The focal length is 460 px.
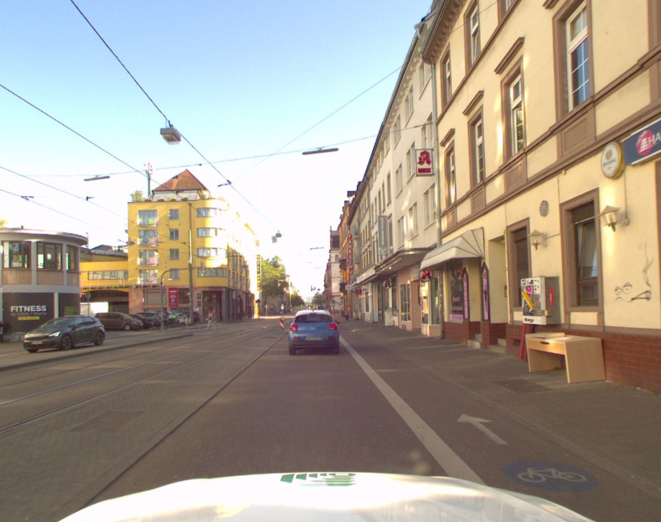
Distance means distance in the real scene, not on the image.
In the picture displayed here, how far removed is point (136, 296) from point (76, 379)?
2187 inches

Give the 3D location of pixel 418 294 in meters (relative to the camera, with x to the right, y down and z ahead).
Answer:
(4.74, 1.83, 25.30)

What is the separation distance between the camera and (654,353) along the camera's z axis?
714 cm

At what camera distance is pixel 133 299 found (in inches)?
2468

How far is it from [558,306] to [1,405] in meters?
11.2

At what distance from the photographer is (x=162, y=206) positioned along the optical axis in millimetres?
64078

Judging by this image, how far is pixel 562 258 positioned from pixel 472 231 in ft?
15.3

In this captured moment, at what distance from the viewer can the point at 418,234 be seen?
23.3 meters

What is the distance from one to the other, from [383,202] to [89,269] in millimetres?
47974

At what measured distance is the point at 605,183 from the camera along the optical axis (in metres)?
8.54

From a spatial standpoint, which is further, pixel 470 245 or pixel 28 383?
pixel 470 245

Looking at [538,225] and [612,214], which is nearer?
[612,214]

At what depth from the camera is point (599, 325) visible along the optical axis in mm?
8619

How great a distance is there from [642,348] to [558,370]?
7.78 ft

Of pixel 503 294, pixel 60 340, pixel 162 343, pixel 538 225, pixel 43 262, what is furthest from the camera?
pixel 43 262

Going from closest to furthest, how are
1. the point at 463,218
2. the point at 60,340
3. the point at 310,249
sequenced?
the point at 463,218
the point at 60,340
the point at 310,249

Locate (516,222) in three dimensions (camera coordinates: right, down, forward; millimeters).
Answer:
(4697, -908, 12063)

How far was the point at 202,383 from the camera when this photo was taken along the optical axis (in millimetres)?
9302

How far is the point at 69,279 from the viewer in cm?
2902

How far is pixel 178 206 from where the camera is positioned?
211 ft

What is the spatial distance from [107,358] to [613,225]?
1620cm

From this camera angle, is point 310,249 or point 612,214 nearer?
point 612,214

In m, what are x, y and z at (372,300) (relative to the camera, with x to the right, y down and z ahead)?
(3.92, 3.84, 44.16)
